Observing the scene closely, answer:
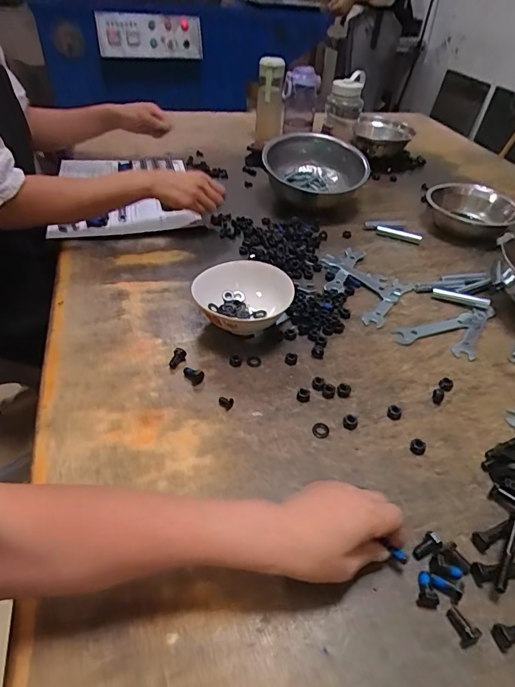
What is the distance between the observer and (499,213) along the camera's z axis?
911 mm

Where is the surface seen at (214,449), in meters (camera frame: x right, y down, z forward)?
(-0.047, 0.116, 0.468)

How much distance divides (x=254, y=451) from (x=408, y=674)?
0.754 ft

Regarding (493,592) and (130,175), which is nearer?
(493,592)

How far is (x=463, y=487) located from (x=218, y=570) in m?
0.273

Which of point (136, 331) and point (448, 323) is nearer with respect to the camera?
point (136, 331)

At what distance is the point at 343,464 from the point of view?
0.469 metres

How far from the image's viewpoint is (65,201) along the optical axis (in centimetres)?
73.2

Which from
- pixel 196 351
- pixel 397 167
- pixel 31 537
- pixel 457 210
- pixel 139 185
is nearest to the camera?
pixel 31 537

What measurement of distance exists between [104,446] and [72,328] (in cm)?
21.4

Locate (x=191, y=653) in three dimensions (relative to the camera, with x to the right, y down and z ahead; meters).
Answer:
(-0.051, 0.242, 0.335)

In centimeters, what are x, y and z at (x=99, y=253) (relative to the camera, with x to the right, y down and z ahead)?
(-27.3, -15.5, 74.3)

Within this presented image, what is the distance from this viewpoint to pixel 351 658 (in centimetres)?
33.9

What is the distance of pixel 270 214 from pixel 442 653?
0.797 meters

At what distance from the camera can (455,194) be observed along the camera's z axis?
3.167ft

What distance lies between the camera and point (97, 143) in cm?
109.5

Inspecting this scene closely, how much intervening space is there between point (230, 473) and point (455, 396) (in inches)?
12.40

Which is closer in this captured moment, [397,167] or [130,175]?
[130,175]

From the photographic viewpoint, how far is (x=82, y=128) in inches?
45.07

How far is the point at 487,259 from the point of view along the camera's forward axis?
85.1 centimetres

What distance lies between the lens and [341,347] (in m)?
0.618

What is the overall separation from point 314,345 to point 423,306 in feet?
0.774

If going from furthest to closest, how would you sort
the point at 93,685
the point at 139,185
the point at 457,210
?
the point at 457,210
the point at 139,185
the point at 93,685
